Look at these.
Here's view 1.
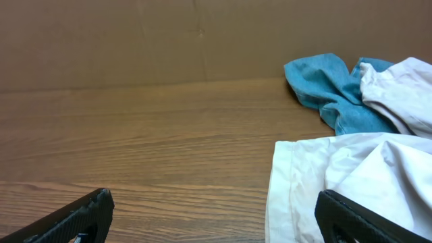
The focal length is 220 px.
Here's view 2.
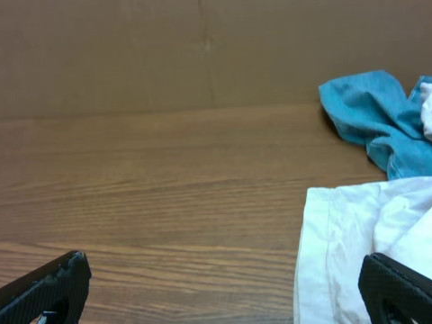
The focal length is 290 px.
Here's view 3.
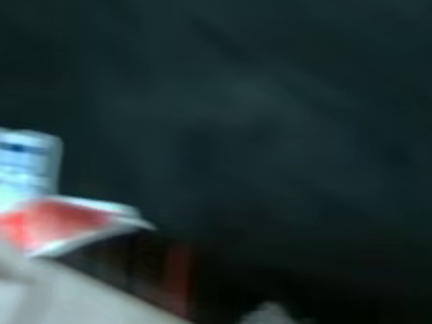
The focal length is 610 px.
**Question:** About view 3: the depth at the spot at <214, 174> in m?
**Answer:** Close to 0.145 m.

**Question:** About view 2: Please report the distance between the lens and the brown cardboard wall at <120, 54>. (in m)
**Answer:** 0.591 m, roughly.

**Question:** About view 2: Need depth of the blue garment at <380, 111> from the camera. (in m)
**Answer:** 0.422 m, roughly.

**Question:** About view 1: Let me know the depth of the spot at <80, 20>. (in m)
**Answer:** I'd estimate 0.569 m.

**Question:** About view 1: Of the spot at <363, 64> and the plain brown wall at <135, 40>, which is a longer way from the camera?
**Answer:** It's the plain brown wall at <135, 40>.

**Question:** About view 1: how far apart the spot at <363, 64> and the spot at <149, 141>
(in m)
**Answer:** Roughly 0.424 m in a straight line.

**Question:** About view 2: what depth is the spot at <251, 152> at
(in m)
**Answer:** It's 0.462 m away.

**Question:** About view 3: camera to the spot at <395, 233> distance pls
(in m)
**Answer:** It's roughly 0.132 m from the lens.

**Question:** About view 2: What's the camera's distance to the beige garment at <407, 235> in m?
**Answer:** It's 0.213 m away.

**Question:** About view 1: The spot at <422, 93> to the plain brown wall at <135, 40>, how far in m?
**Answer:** About 0.626 m apart.

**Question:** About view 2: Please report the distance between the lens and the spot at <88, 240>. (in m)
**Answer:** Somewhere near 0.346 m.

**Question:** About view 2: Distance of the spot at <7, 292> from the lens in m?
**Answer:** It's roughly 0.066 m from the lens.

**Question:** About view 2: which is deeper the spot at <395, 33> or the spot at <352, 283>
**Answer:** The spot at <395, 33> is the more distant one.

